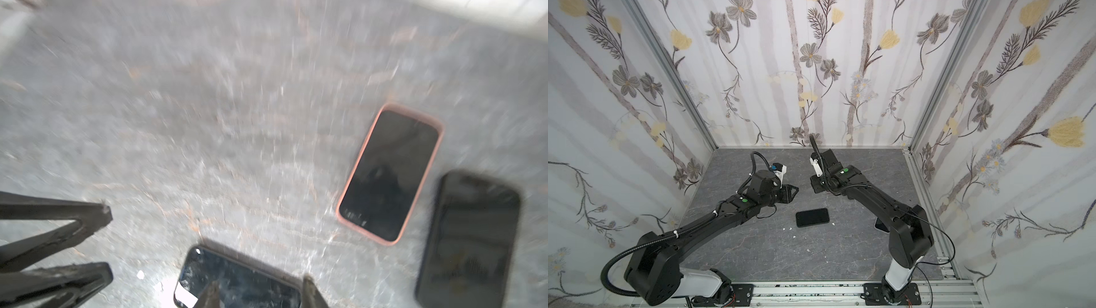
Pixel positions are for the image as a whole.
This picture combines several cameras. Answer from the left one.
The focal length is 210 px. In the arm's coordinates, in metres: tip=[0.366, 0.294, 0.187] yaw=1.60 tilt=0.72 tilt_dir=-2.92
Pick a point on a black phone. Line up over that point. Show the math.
Black phone: pixel (468, 250)
Where the gripper would land: (280, 252)
Offset right in the picture ≈ 0.200 m
Offset up in the picture ≈ 0.003 m
Picture right, in the arm's axes = (cos(yaw), sin(yaw)) = (cos(1.60), sin(1.60)) = (-0.029, 1.000)
Picture up, in the arm's axes = (-sin(yaw), cos(yaw)) = (-1.000, -0.029)
Move = offset right × picture right + offset up × picture up = 0.200 × (-0.029, 1.000) + 0.003 × (-1.000, -0.029) = (-0.009, 0.200) m
Goal = tip + move = (0.366, 0.294) + (-0.009, 0.200) = (0.357, 0.494) m
Distance to move = √((-0.009)² + 0.200²) = 0.200 m
Lined up to begin with (within 0.02 m)? 0.200 ≥ 0.02, so no
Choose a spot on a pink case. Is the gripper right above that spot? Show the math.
Pink case: pixel (391, 173)
Where the gripper would land: (280, 252)
Offset right in the picture ≈ 0.136 m
Offset up in the picture ≈ 0.086 m
Picture right, in the arm's axes = (cos(yaw), sin(yaw)) = (cos(1.60), sin(1.60)) = (-0.029, 1.000)
Picture up, in the arm's axes = (-sin(yaw), cos(yaw)) = (-1.000, -0.029)
Move = offset right × picture right + offset up × picture up = 0.136 × (-0.029, 1.000) + 0.086 × (-1.000, -0.029) = (-0.090, 0.134) m
Goal = tip + move = (0.366, 0.294) + (-0.090, 0.134) = (0.276, 0.428) m
Distance to move = √((-0.090)² + 0.134²) = 0.161 m
Lined up (within 0.02 m)? 0.161 ≥ 0.02, so no
